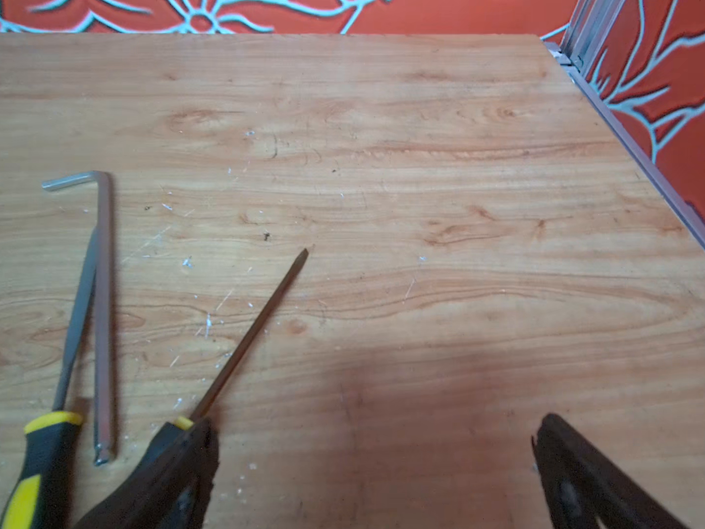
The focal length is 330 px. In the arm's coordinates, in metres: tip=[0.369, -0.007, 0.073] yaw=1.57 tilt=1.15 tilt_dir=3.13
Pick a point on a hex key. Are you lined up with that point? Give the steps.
Hex key: at (103, 316)
Where the gripper would land if lowered vertically: (373, 465)
Offset right in the image: about -0.140 m
Offset up in the image: about 0.062 m
Image right, in the arm's axes = (cos(yaw), sin(yaw)) = (cos(1.57), sin(1.57)) = (0.001, 1.000)
Image up, in the arm's axes = (-sin(yaw), cos(yaw)) = (-1.000, 0.001)
Move = offset right * image right + offset up * image up = -0.140 * (0.001, 1.000) + 0.062 * (-1.000, 0.001) = (-0.062, -0.140) m
Target = tip + move = (0.369, -0.007) + (-0.062, -0.140) = (0.307, -0.147) m
Distance to move = sqrt((-0.062)^2 + (-0.140)^2) = 0.153 m
Lined up (within 0.02 m)? 0.153 >= 0.02, so no
